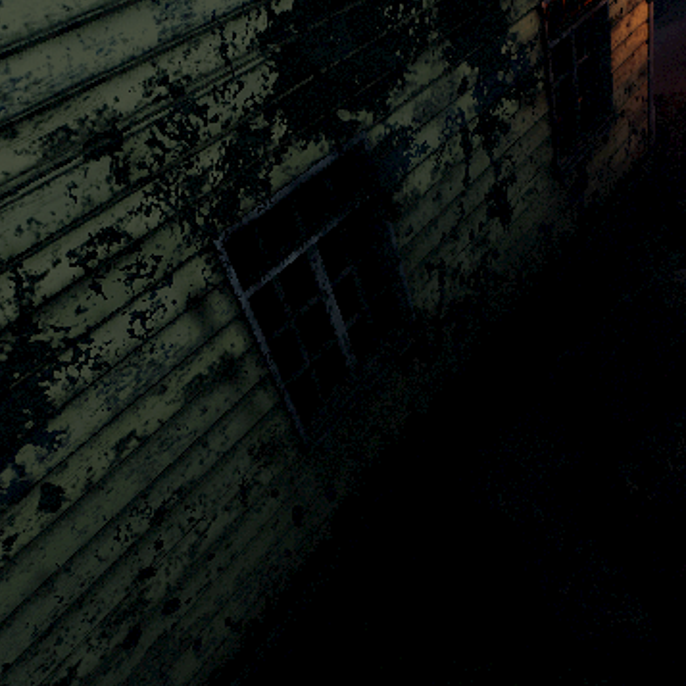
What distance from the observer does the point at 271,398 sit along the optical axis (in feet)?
12.2

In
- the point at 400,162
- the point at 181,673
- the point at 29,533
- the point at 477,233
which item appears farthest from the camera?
the point at 477,233

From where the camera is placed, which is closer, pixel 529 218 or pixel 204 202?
pixel 204 202

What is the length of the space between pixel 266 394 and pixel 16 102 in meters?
1.94

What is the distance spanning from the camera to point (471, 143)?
5.10 m

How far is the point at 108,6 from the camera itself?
273 centimetres

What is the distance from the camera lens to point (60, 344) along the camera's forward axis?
2674mm

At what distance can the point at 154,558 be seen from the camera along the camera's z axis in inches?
125

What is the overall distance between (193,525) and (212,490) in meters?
0.22

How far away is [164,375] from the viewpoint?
3.11 meters

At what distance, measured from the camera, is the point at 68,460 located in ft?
9.06

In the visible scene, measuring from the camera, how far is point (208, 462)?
11.1 ft

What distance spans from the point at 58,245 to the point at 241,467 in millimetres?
1628

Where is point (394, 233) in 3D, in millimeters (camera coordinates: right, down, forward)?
(347, -742, 4493)

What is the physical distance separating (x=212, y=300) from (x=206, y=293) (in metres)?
0.07

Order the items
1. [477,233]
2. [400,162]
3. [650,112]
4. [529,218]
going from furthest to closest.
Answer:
1. [650,112]
2. [529,218]
3. [477,233]
4. [400,162]

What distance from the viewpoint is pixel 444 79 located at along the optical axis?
473 cm

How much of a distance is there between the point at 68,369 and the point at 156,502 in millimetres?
886

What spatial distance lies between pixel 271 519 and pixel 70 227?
2.16m

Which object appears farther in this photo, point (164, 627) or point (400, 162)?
point (400, 162)

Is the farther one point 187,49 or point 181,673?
point 181,673

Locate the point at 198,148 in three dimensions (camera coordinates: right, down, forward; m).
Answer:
(-0.73, -0.95, 3.17)

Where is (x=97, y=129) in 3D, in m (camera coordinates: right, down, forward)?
(-1.09, -0.92, 2.75)
